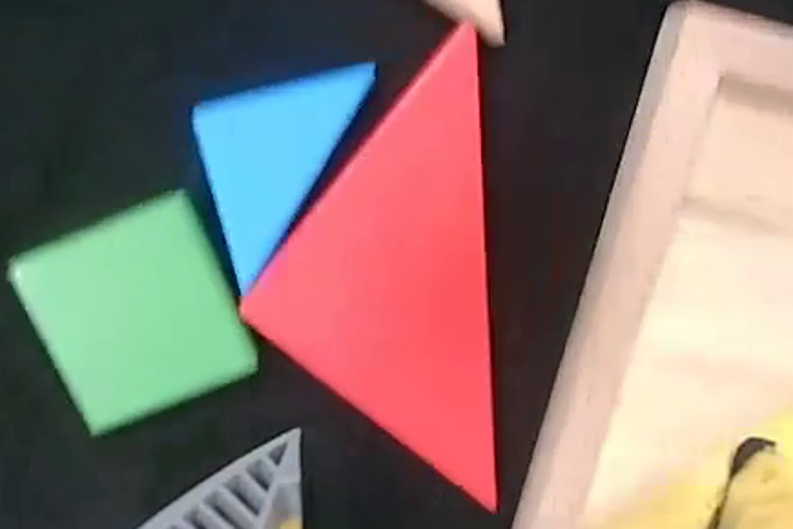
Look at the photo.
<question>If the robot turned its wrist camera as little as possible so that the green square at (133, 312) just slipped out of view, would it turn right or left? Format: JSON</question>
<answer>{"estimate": "right"}</answer>
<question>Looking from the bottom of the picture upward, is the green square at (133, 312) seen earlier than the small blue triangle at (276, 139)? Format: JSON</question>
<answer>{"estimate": "yes"}</answer>
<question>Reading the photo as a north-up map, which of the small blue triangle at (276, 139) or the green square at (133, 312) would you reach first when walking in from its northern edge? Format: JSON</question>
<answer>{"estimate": "the small blue triangle"}</answer>
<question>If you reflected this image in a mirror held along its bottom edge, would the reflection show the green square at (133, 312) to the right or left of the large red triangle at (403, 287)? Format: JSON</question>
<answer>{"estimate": "left"}</answer>
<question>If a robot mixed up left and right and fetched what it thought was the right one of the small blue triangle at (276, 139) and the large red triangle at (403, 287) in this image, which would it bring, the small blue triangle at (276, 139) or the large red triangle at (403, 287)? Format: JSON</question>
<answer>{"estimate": "the small blue triangle"}</answer>
